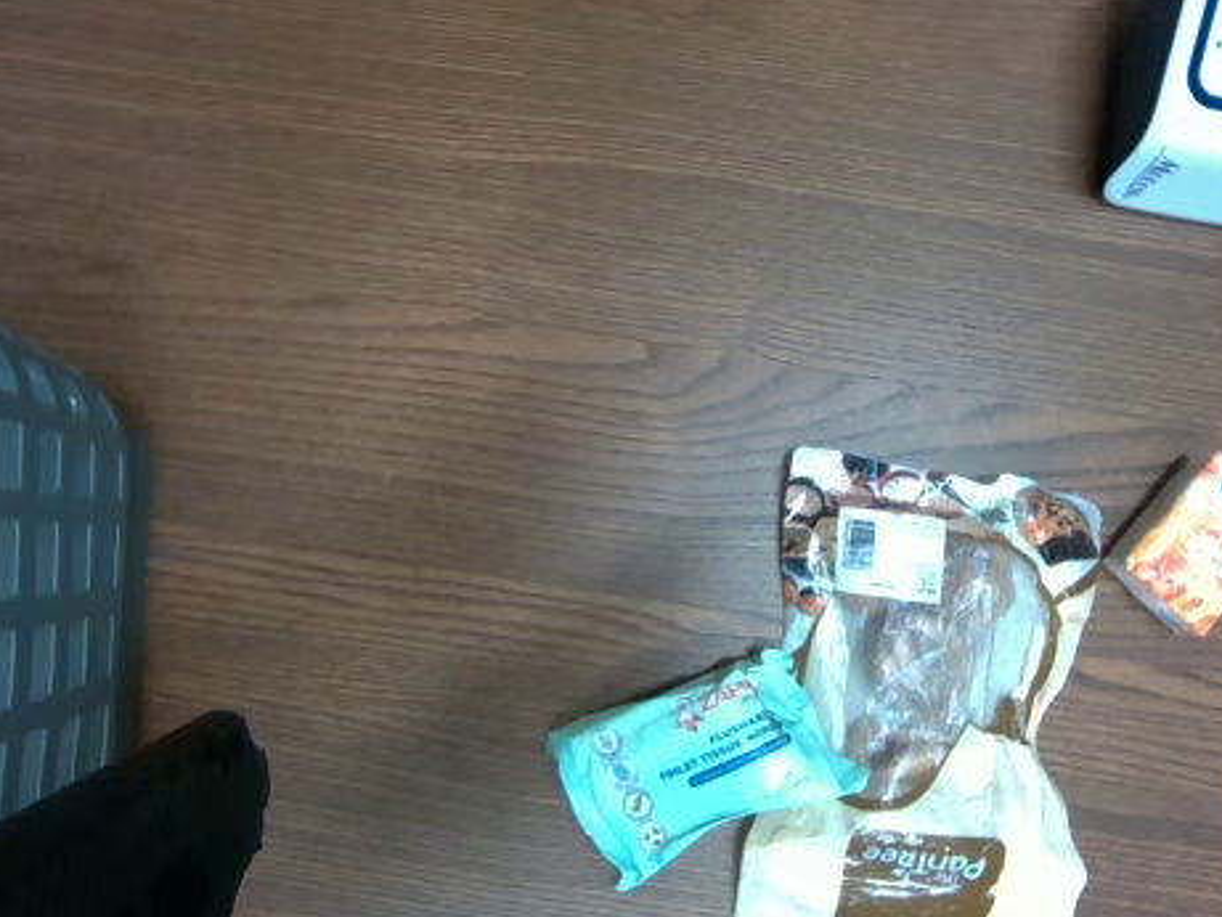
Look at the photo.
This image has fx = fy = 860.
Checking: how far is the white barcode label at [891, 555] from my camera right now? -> 39.8 centimetres
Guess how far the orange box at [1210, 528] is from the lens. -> 40.3 centimetres
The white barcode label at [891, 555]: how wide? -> 4.8 centimetres
